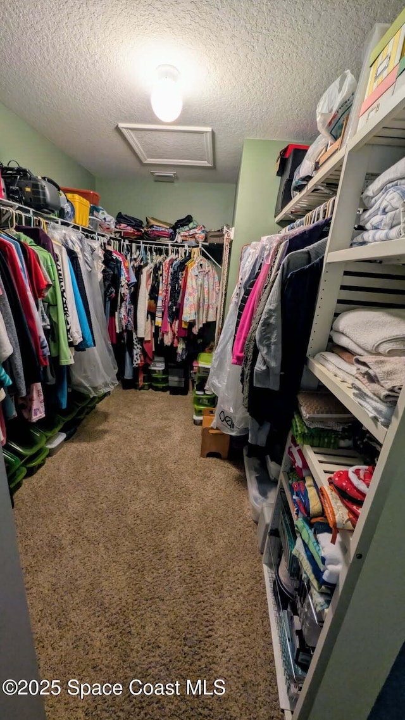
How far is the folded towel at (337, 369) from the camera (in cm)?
76.8
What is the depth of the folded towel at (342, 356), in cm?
82.2
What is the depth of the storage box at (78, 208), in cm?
216.6
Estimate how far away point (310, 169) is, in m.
1.215
